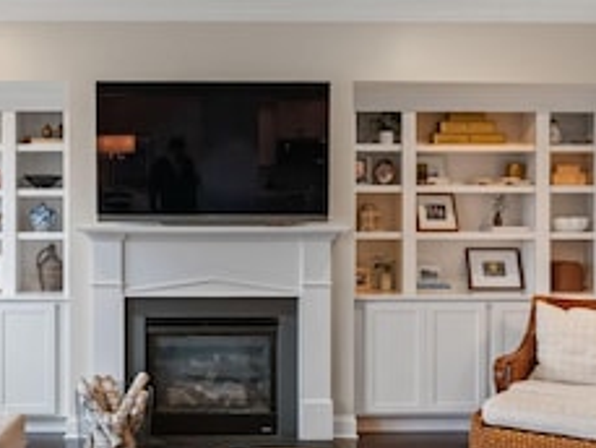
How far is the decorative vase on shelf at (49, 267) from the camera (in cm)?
494.1
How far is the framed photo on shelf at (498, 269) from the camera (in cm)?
508.2
